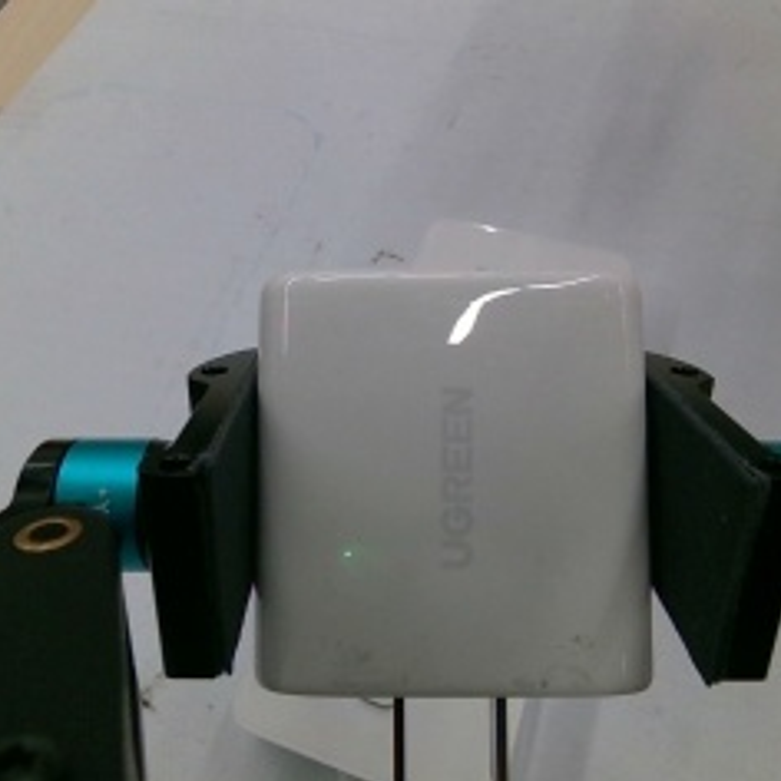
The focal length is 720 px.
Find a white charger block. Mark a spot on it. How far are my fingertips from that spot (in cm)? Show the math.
Where the fingertips would meet: at (438, 444), depth: about 11.4 cm
White charger block: at (458, 551), depth: about 9.4 cm
Ahead = object depth - fingertip depth = 9.4 - 11.4 = -2.0 cm
Right of the fingertips: about 0.1 cm
Down from the fingertips: about 1.3 cm
Straight-line distance = sqrt(ahead^2 + right^2 + down^2) = sqrt((-2.0)^2 + 0.1^2 + 1.3^2) = 2.4 cm
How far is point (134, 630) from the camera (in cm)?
26.8
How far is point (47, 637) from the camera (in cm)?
5.9
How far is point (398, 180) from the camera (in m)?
0.365
